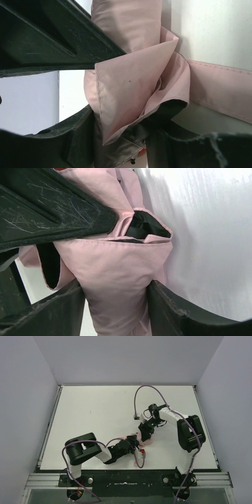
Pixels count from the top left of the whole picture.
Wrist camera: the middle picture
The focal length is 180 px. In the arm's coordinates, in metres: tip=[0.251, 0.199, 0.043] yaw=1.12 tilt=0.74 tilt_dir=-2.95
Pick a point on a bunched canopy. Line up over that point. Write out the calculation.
Bunched canopy: pixel (117, 286)
Where the gripper would land: (116, 282)
Gap right in the image ≈ 0.014 m
Gap up in the image ≈ 0.009 m, after correcting for the viewing angle (in raw pixels, the point is below the landing spot)
Image right, in the arm's axes = (cos(yaw), sin(yaw)) = (cos(1.12), sin(1.12)) = (0.436, 0.900)
Image up, in the arm's axes = (-sin(yaw), cos(yaw)) = (-0.900, 0.436)
Move = gap right · image right + gap up · image up = 0.014 · (0.436, 0.900) + 0.009 · (-0.900, 0.436) = (-0.002, 0.017) m
Target = tip + move = (0.251, 0.199) + (-0.002, 0.017) = (0.249, 0.216) m
Length of the move = √((-0.002)² + 0.017²) = 0.017 m
Lined up before the move (within 0.02 m)? 0.017 < 0.02, so yes
